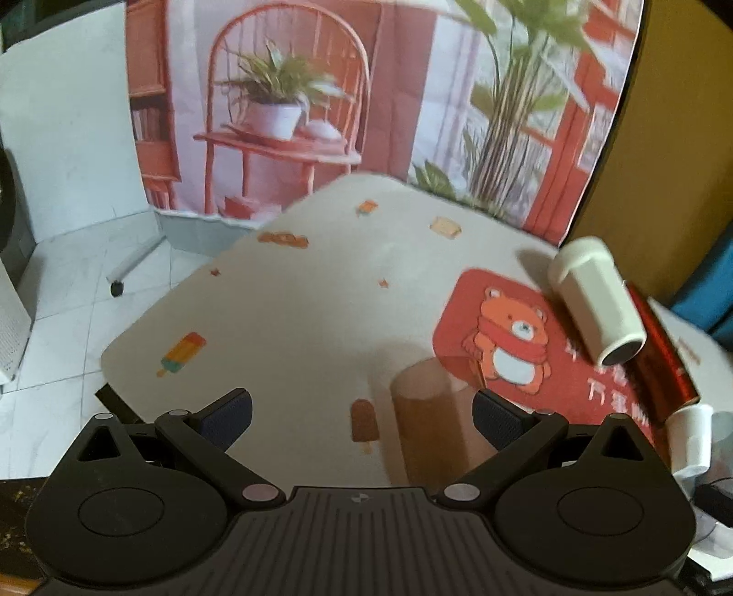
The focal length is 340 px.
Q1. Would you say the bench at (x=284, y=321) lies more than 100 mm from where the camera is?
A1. yes

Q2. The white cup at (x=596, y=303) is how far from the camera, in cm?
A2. around 30.3 cm

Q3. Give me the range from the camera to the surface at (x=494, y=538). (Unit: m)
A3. around 0.046 m

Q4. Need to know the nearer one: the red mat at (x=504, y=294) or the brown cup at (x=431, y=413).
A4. the brown cup

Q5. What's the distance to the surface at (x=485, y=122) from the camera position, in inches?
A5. around 22.3 in

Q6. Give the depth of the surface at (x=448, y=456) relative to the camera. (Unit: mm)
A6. around 237 mm

